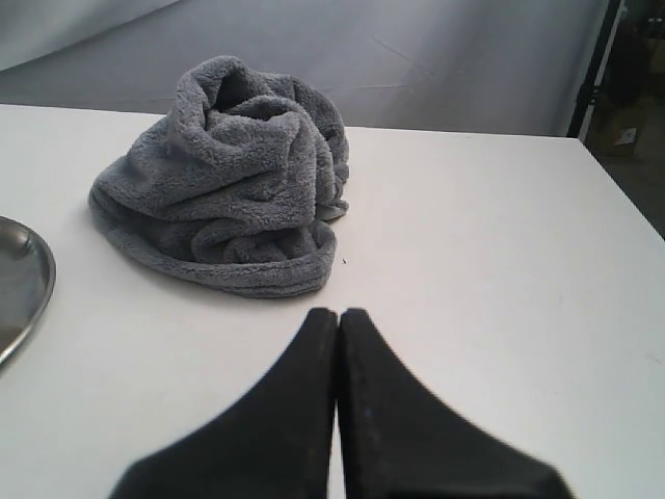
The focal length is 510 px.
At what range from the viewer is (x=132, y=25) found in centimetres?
103.7

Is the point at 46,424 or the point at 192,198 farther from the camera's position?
the point at 192,198

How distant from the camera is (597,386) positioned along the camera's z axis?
337mm

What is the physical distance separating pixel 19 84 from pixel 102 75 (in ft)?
0.62

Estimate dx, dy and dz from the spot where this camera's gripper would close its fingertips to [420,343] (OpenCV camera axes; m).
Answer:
(0.060, 0.047, 0.240)

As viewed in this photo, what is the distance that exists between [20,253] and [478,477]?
0.43 meters

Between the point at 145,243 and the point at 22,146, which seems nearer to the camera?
the point at 145,243

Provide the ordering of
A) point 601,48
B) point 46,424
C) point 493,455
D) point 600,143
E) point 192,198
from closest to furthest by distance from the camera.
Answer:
point 493,455, point 46,424, point 192,198, point 601,48, point 600,143

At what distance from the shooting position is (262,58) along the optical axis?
3.524 ft

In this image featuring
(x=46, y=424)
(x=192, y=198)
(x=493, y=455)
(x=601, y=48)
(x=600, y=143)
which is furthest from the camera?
(x=600, y=143)

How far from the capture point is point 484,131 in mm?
1149

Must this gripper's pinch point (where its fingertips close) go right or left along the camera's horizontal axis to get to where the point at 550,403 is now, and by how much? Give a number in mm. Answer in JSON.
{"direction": "right", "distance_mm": 135}

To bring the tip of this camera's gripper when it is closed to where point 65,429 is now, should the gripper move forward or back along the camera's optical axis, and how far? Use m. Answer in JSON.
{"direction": "forward", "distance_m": 0.170}

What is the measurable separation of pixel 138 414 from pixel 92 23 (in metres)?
0.96

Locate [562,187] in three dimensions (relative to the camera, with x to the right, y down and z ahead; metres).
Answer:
(0.254, -0.045, 0.568)

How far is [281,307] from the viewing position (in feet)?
1.26

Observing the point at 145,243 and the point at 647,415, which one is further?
the point at 145,243

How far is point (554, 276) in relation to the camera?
434 mm

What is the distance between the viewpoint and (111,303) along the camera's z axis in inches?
14.87

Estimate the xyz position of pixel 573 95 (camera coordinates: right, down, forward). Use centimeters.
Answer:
(51.3, -28.4, 110.0)

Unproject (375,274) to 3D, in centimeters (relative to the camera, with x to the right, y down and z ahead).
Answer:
(3.6, 3.8, 42.2)

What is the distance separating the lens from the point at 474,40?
104.6 centimetres

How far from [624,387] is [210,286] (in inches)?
11.65

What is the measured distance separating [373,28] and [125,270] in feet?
2.65

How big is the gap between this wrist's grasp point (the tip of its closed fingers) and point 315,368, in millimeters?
35

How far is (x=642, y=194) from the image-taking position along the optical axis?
2.16m

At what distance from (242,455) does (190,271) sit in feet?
1.11
